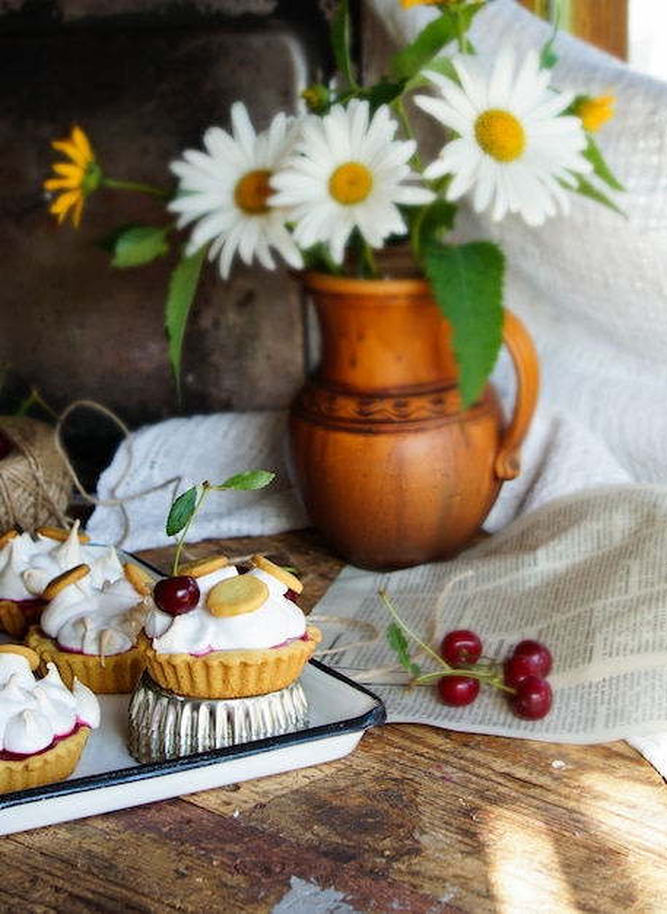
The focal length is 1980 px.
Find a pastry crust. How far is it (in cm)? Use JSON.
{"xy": [231, 669], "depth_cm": 84.3}
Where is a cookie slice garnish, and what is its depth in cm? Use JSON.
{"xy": [237, 596], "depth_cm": 84.4}
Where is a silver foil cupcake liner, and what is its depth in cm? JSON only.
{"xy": [207, 720], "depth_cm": 85.2}
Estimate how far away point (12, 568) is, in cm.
97.7
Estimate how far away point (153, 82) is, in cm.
125.3
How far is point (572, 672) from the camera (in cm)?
95.2
